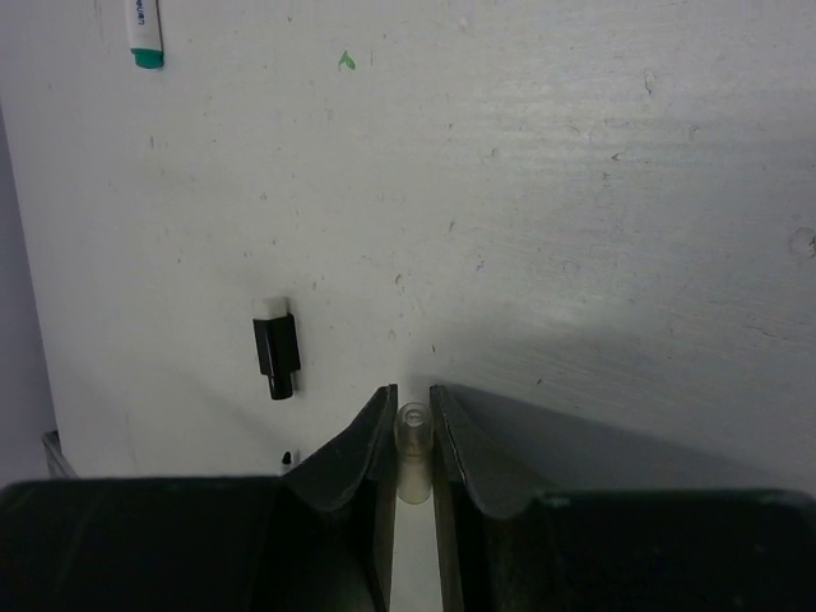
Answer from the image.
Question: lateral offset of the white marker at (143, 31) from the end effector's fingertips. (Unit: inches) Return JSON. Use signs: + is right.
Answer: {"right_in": -4.9}

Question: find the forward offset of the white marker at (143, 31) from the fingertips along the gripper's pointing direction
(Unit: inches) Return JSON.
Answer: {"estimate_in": 6.4}

